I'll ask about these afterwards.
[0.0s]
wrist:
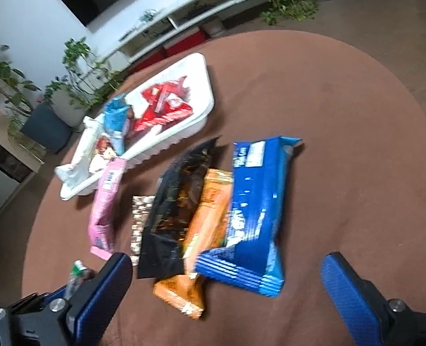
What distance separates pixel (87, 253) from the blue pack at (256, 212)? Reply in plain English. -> approx 23.4 cm
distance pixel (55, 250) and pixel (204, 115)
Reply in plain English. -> Estimated: 31.4 cm.
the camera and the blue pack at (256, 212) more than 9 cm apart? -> yes
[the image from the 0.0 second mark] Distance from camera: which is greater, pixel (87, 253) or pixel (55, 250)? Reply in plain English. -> It would be pixel (55, 250).
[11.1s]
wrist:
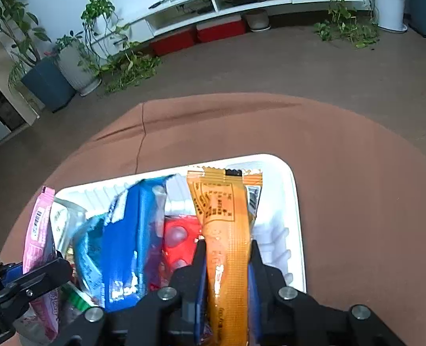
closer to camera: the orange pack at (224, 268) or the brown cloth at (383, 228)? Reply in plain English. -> Closer: the orange pack
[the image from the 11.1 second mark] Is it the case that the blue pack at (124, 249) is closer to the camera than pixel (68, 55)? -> yes
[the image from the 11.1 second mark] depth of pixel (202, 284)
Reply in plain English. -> I'd estimate 8.2 cm.
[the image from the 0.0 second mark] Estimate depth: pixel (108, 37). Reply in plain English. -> It's about 177.8 cm away.
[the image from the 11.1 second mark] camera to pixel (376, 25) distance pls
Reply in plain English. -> Close to 112.3 cm.
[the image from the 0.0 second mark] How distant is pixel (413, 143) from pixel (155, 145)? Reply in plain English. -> It's about 25.7 cm.
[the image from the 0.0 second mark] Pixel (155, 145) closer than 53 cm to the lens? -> yes
